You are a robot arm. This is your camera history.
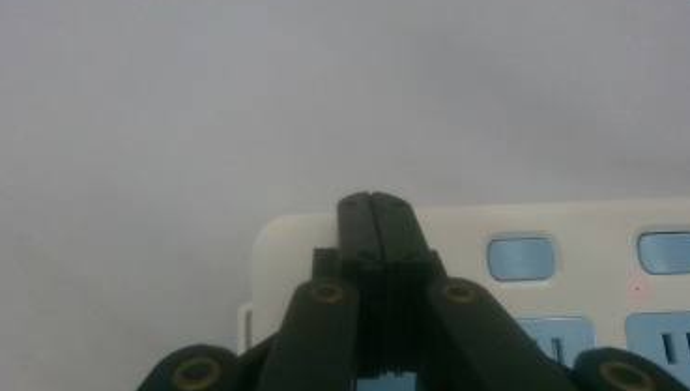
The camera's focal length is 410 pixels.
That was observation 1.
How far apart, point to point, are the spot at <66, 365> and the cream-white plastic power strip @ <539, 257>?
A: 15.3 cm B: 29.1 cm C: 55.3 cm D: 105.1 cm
A
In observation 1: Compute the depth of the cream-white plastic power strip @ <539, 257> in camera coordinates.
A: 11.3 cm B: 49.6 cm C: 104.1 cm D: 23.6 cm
A
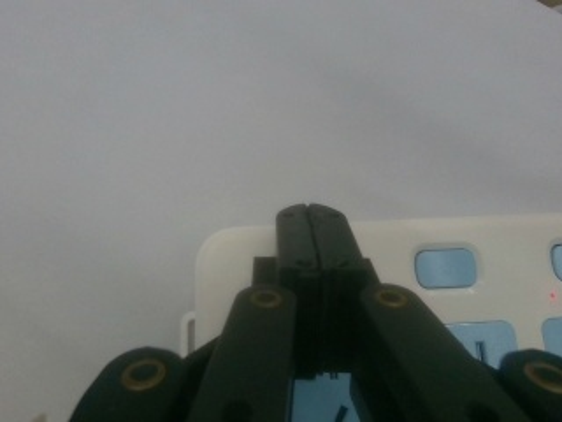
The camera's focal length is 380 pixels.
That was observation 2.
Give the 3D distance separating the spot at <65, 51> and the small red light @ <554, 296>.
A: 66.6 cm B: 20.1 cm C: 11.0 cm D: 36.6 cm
B
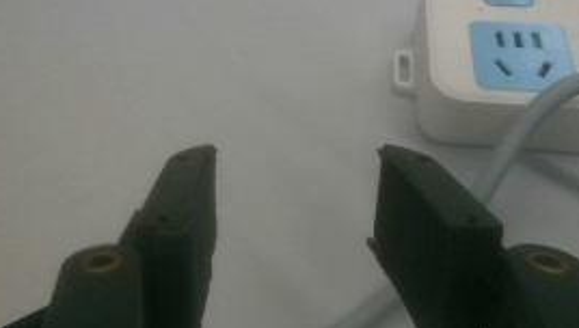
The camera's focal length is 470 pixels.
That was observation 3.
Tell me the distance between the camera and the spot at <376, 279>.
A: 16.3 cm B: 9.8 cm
A
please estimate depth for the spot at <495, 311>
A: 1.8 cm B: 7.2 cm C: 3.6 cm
B
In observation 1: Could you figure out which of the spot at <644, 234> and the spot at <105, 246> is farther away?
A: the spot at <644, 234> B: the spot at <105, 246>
B
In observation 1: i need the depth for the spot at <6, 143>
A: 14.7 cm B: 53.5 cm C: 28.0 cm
A
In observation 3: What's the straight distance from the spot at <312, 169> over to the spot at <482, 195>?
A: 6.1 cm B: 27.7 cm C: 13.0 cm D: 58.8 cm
A
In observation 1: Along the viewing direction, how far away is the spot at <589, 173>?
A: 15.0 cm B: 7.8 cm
A
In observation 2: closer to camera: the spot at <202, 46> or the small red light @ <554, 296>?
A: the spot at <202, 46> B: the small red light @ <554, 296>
B
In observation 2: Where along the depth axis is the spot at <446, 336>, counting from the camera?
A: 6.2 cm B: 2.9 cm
A
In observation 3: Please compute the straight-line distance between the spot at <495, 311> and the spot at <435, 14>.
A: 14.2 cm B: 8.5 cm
A
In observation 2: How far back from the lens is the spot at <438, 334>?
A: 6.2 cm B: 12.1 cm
A
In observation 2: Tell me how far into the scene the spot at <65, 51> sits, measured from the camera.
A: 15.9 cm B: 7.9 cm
A
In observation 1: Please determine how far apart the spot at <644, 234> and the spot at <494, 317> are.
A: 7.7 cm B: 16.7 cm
A
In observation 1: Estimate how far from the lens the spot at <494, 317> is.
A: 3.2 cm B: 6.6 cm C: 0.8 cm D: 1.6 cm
B
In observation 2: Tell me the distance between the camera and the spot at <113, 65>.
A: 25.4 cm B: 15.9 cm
B
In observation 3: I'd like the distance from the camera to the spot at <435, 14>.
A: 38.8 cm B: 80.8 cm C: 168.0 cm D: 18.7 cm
D
